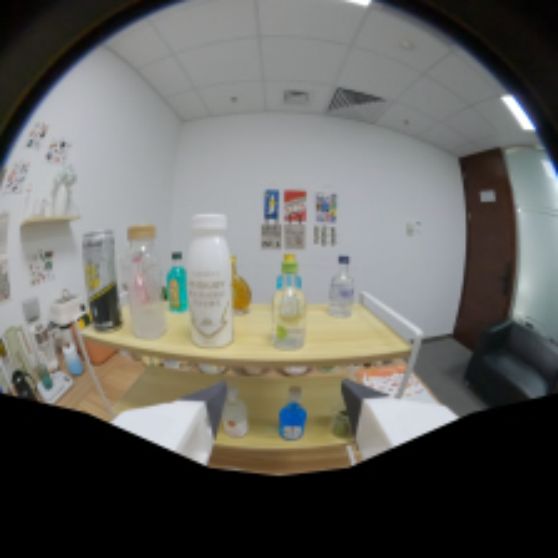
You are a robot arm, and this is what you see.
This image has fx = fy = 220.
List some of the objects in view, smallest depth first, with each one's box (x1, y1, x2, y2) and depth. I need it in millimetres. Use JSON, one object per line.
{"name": "black beverage can", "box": [82, 229, 122, 331], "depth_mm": 211}
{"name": "white yogurt bottle", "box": [187, 214, 234, 349], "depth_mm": 216}
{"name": "clear bottle with gold cap", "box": [122, 224, 167, 339], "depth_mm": 221}
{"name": "clear bottle with yellow cap", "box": [272, 262, 306, 351], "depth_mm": 231}
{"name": "clear bottle with white cap", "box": [222, 384, 249, 438], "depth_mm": 259}
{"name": "blue liquid bottle", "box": [279, 386, 306, 441], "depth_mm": 261}
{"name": "green glass jar", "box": [331, 409, 351, 438], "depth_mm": 268}
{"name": "clear bottle with dark cap", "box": [329, 257, 354, 319], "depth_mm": 329}
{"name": "blue liquid bottle", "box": [167, 252, 187, 311], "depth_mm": 333}
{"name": "clear bottle with gold cap", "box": [232, 257, 252, 314], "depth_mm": 340}

